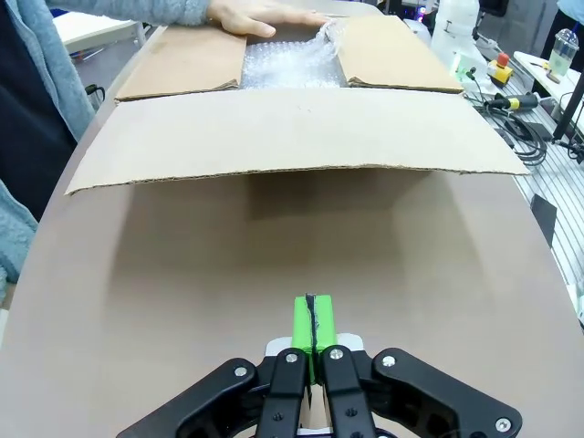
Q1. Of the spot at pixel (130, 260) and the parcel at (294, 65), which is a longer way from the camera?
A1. The parcel at (294, 65).

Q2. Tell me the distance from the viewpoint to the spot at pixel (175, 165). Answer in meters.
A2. 0.198 m.

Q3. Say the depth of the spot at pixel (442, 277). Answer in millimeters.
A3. 282 mm.

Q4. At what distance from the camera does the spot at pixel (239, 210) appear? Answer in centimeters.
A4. 33.0 cm.

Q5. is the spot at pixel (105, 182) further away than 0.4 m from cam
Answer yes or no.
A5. No.

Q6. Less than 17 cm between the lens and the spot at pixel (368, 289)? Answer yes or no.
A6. No.

